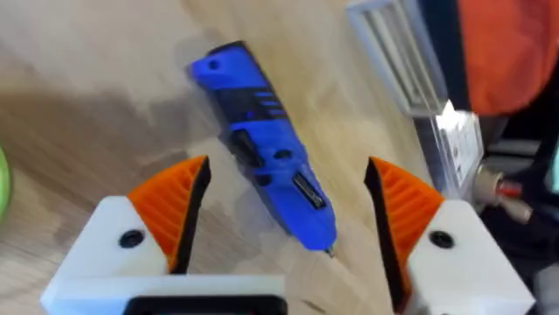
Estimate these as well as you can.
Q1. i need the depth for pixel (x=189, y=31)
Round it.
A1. Looks like 22 cm.

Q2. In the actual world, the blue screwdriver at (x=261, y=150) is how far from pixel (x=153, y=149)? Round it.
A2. About 7 cm, straight-line.

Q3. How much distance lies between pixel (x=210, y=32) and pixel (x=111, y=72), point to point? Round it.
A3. Looks like 7 cm.

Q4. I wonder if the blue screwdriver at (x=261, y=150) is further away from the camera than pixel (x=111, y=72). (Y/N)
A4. Y.

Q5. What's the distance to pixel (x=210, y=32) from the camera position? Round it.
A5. 23 cm from the camera.

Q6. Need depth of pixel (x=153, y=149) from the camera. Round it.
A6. The depth is 22 cm.

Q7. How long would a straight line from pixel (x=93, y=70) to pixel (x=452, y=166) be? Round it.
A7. Close to 47 cm.

